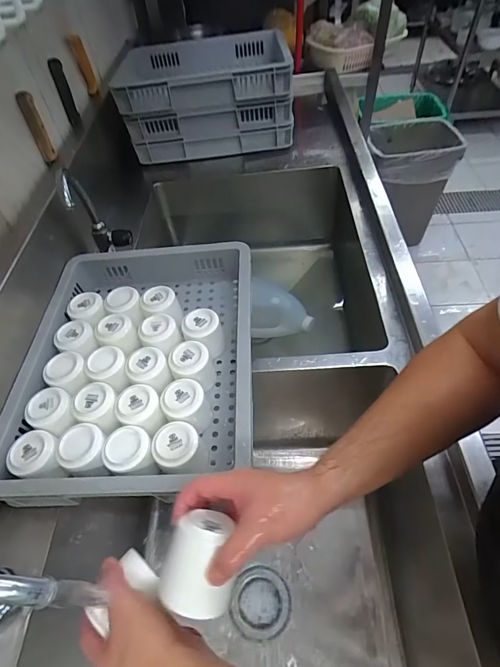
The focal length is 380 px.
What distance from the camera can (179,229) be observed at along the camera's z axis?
1167mm

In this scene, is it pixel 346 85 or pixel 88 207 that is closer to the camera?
pixel 88 207

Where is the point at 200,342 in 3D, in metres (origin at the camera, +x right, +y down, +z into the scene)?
(-0.078, 0.015, 0.594)

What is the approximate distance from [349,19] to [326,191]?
2.426ft

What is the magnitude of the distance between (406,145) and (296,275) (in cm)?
113.4

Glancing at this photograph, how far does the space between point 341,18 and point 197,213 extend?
98.6 centimetres

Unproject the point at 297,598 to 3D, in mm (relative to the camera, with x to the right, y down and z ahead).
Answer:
(93, 521, 743)

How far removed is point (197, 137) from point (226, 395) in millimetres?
755

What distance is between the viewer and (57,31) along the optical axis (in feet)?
2.53

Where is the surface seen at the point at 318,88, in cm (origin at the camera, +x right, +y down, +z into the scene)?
(23.1, -82.4, 127.5)

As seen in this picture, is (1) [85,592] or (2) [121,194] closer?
(1) [85,592]

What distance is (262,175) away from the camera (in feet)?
3.36

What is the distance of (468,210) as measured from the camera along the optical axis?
2203 millimetres

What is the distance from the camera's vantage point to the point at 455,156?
1.58 meters

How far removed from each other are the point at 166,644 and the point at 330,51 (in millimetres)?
1639

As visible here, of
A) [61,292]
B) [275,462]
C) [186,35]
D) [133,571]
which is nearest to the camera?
[133,571]

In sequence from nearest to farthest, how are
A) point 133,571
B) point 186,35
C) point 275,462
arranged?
point 133,571
point 275,462
point 186,35

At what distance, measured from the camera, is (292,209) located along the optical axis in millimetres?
1114

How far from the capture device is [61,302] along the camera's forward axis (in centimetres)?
69.2

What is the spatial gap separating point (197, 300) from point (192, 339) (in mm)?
149

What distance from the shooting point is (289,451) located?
884mm

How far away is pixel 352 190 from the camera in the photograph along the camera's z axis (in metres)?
0.93

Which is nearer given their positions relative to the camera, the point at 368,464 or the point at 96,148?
the point at 368,464
